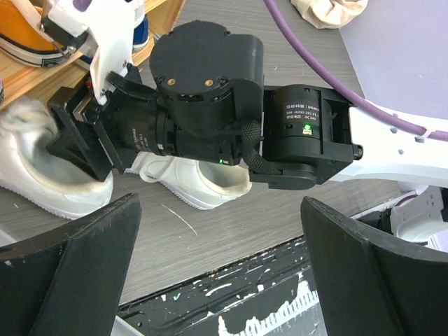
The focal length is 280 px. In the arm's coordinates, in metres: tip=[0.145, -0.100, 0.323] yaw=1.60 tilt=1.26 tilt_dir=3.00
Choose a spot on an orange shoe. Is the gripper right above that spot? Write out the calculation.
Orange shoe: pixel (21, 41)
Going straight down, the gripper lands at: (126, 240)
Gap right in the image ≈ -0.140 m
Gap up in the image ≈ 0.155 m
Image right, in the arm's axes = (cos(yaw), sin(yaw)) = (cos(1.60), sin(1.60)) = (-0.029, 1.000)
Image up, in the arm's axes = (-sin(yaw), cos(yaw)) = (-1.000, -0.029)
Move = gap right * image right + gap up * image up = -0.140 * (-0.029, 1.000) + 0.155 * (-1.000, -0.029) = (-0.151, -0.144) m
New position = tip + move = (0.145, -0.100) + (-0.151, -0.144) = (-0.006, -0.244) m
Distance to move = sqrt((-0.151)^2 + (-0.144)^2) = 0.209 m
Lined up (within 0.02 m)? 0.209 >= 0.02, so no
